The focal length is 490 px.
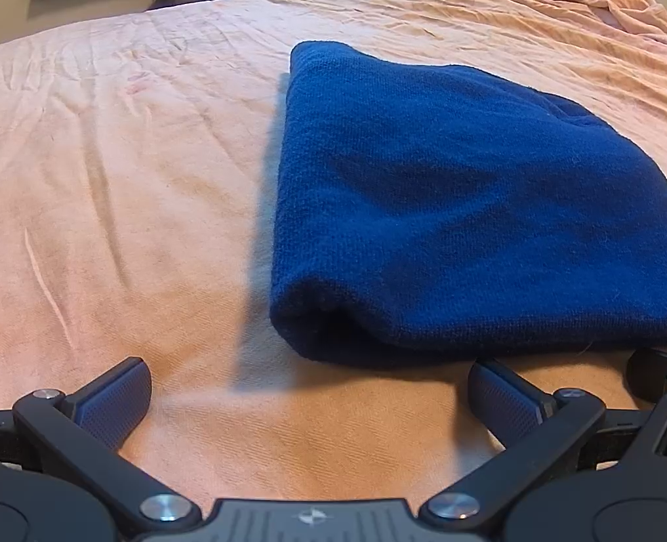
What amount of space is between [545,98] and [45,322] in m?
0.335

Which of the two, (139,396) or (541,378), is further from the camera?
(541,378)

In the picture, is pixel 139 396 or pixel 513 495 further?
pixel 139 396

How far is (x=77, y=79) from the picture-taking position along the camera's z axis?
0.349 meters

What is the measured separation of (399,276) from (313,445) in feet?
0.184

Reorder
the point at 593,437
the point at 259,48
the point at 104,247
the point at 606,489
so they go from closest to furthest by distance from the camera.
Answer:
the point at 606,489, the point at 593,437, the point at 104,247, the point at 259,48

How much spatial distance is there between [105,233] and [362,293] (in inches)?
4.80

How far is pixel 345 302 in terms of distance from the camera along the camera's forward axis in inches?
5.19

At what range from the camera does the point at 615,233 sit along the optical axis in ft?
0.625

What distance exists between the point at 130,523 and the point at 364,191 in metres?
0.149

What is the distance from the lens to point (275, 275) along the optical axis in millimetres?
141

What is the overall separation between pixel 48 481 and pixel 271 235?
0.148 meters

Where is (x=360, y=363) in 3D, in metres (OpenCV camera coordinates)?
(0.008, 0.028, 0.149)

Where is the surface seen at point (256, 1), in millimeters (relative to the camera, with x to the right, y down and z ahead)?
(-109, -388, 628)

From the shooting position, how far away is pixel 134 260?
7.09 inches

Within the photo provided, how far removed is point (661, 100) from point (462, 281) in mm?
463

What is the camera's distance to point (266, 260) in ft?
0.612

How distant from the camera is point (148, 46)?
430mm

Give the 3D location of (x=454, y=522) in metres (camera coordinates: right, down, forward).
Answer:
(0.017, 0.034, 0.060)

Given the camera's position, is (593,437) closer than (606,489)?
No

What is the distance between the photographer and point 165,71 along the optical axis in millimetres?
365

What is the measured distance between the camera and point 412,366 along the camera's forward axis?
0.496 feet

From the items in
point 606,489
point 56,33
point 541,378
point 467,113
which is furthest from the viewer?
point 56,33
